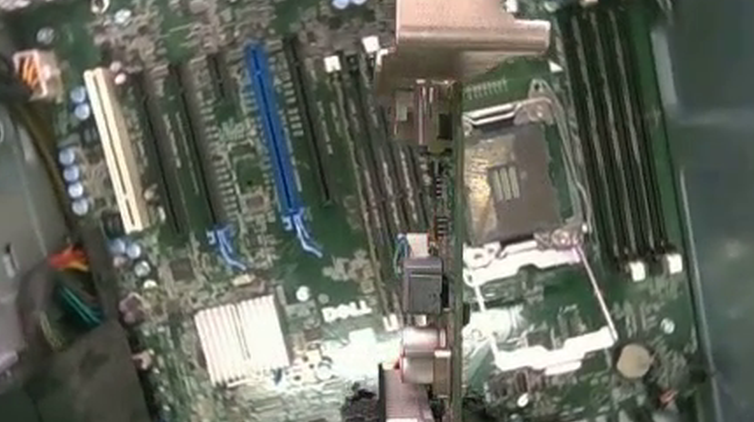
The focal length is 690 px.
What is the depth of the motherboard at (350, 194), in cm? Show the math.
Actual size ≈ 31.2 cm
Edges: (102, 268), (659, 104)
Apparent size = √((659 − 102)² + (268 − 104)²) = 581 px
Distance = focal length × actual size ÷ apparent size = 690 × 31.2 ÷ 581 = 37.1 cm
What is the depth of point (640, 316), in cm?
38.6
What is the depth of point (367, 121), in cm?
36.7
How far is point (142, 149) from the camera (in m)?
0.368
